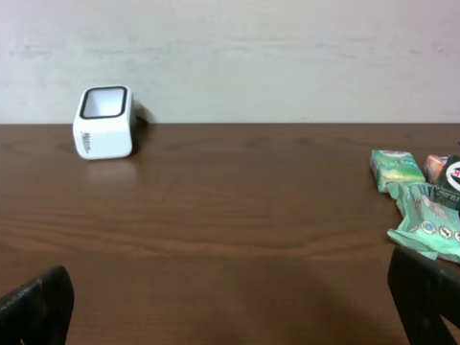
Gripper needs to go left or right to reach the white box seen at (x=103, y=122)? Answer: Left.
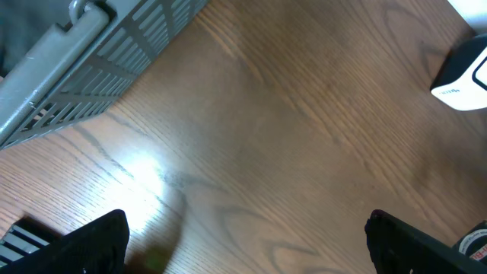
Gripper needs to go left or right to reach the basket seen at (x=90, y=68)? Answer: Left.
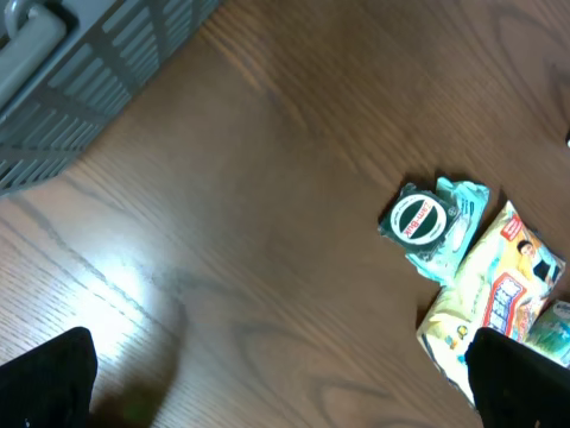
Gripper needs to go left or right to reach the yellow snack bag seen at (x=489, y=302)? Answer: Right.
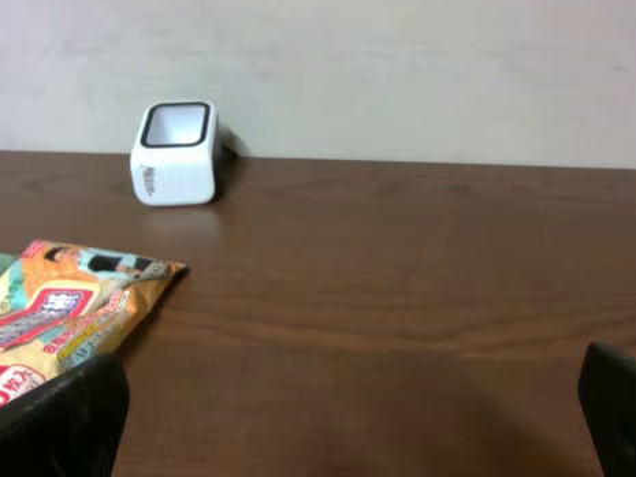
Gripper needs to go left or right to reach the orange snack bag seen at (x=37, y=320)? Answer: Left.
